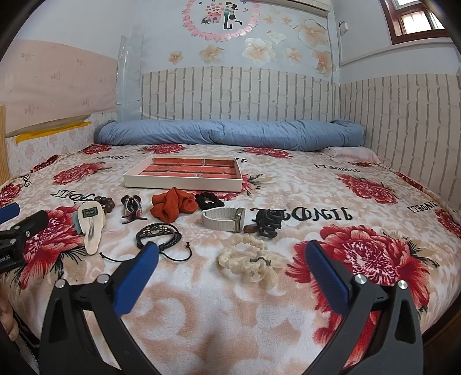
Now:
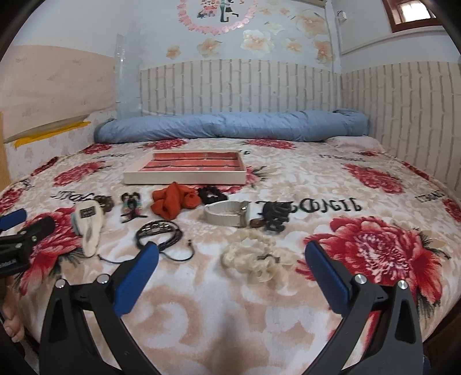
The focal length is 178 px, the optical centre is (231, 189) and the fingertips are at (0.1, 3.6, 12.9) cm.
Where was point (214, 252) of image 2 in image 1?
[210, 254]
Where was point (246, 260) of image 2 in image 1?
[239, 262]
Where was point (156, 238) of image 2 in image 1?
[155, 239]
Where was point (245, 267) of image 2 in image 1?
[238, 268]
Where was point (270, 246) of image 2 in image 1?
[262, 250]
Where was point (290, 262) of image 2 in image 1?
[280, 266]
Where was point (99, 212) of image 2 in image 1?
[101, 212]
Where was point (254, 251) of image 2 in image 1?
[247, 255]
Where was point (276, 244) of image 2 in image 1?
[268, 249]
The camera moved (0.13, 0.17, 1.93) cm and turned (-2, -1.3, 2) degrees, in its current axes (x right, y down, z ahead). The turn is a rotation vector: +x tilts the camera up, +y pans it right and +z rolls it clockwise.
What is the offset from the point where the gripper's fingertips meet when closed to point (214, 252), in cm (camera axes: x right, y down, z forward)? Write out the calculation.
In image 1: (210, 254)
Lens distortion: small
Without the rotation = (210, 254) rotated by (2, 1.3, -2) degrees = (216, 248)
Shift in y = 248 - 252 = -4 px, too small to triangulate
Depth by eye ~ 21.7 cm
Right of the camera ~ -2.2 cm
Down from the camera ~ 8.1 cm
From the fingertips = (right, down, depth) - fingertips = (-2.2, 8.1, 21.7) - (0.1, 3.6, 12.9) = (-2.3, 4.5, 8.8) cm
Between the fingers? no
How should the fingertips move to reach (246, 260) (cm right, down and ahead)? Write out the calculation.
In image 1: (239, 262)
Lens distortion: small
Without the rotation = (239, 262) rotated by (2, 1.3, -2) degrees = (245, 255)
Shift in y = 255 - 260 = -5 px, too small to triangulate
Depth by eye ~ 18.4 cm
Right of the camera ~ 1.6 cm
Down from the camera ~ 7.8 cm
From the fingertips = (right, down, depth) - fingertips = (1.6, 7.8, 18.4) - (0.1, 3.6, 12.9) = (1.5, 4.2, 5.5) cm
Between the fingers? no
